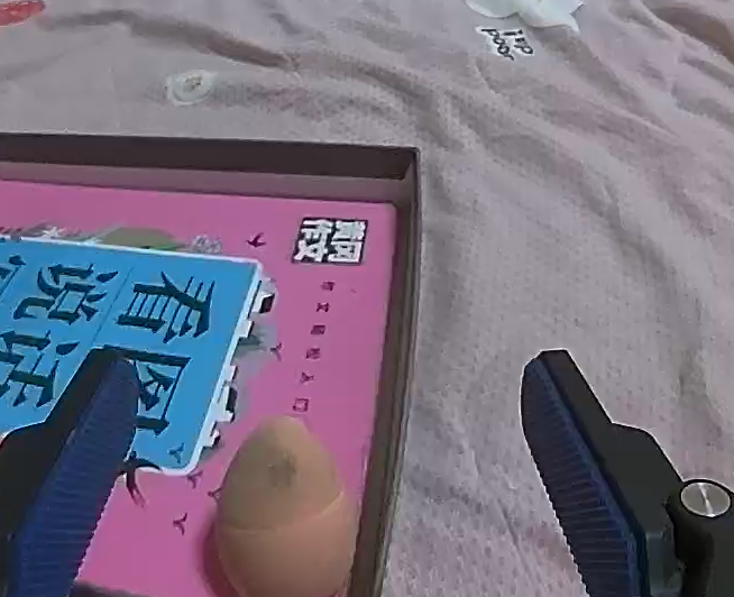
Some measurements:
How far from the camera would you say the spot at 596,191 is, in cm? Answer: ~33 centimeters
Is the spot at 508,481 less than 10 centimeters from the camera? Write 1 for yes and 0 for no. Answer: 0
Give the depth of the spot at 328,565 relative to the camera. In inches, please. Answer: ~7 inches
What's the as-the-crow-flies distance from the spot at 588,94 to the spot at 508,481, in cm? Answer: ~26 centimeters
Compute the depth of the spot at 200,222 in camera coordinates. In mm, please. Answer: ~331 millimeters
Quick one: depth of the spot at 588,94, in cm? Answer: ~39 centimeters
